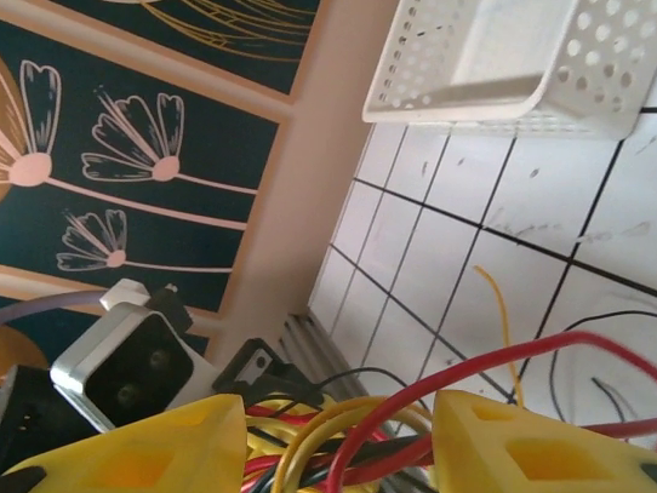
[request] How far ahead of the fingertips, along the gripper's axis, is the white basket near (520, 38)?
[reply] Still 378 millimeters.
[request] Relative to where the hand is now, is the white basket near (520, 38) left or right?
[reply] Right, no doubt.
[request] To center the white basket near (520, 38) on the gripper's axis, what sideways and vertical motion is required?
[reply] You'd move 163 millimeters to the right and 45 millimeters up.
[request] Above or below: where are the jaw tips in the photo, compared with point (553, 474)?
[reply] The jaw tips appear above point (553, 474) in the photo.
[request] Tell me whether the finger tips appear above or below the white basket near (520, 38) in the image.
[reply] The finger tips appear below the white basket near (520, 38) in the image.
